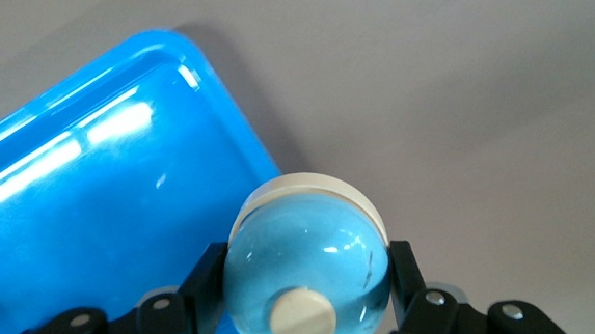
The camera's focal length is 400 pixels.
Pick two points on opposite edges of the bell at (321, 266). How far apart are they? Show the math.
True span ≈ 5.4 cm
Endpoints: (224, 266), (388, 266)
Span in the image = 388 - 224 = 164 px
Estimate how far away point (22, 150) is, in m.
0.313
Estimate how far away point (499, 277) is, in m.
0.349
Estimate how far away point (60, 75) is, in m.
0.313
